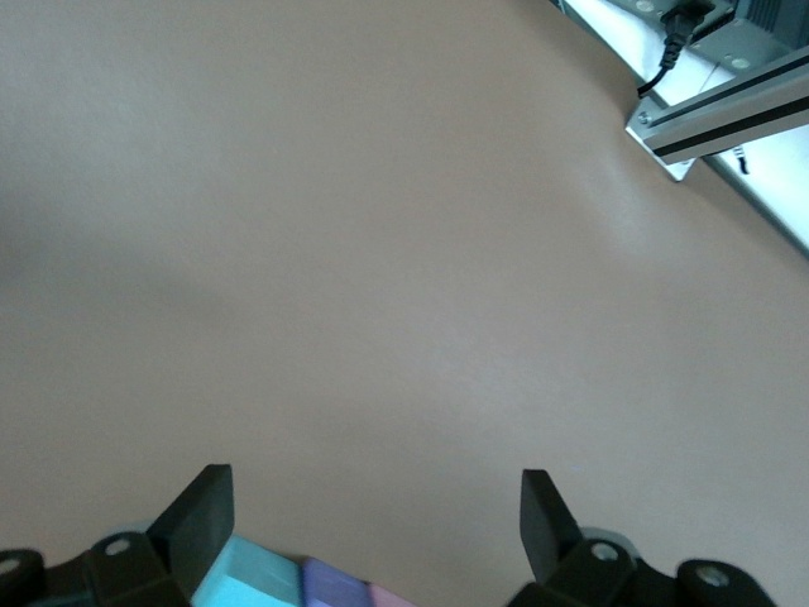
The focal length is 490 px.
- the blue cube @ <258, 577> left-right relation to gripper: left
- up-down alignment to the blue cube @ <258, 577>, tool frame: down by 0.154 m
